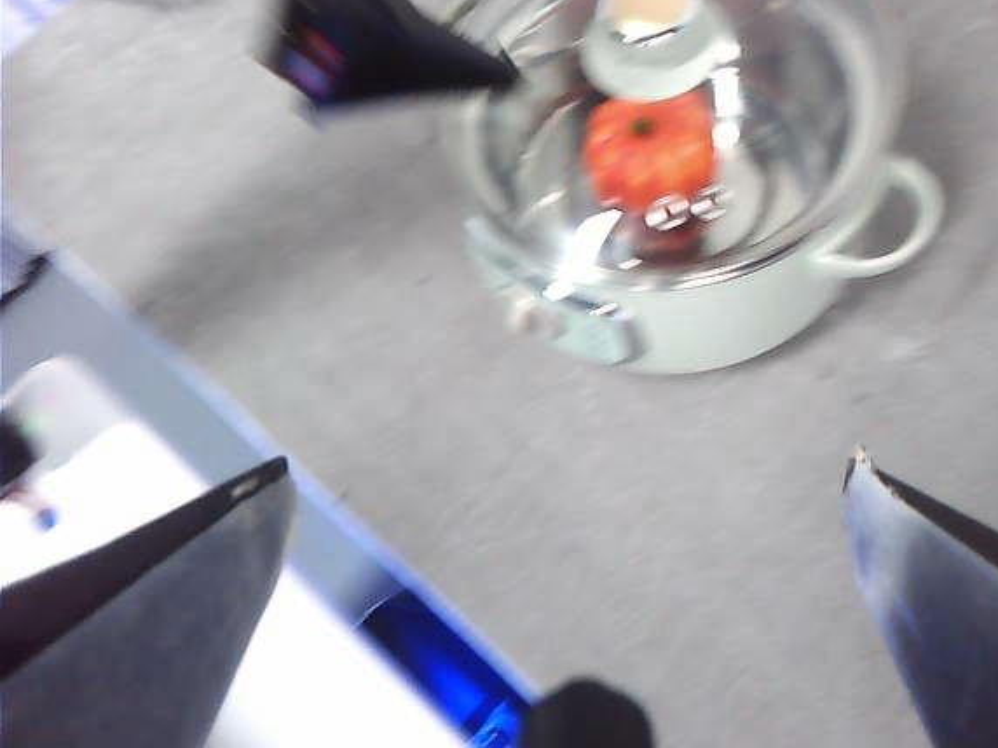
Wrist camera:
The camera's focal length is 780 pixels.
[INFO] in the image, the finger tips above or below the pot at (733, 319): below
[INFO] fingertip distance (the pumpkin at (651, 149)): 339 mm
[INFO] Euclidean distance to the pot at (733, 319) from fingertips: 295 mm
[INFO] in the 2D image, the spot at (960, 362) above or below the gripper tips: above
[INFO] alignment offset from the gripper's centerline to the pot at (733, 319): right 86 mm / down 74 mm
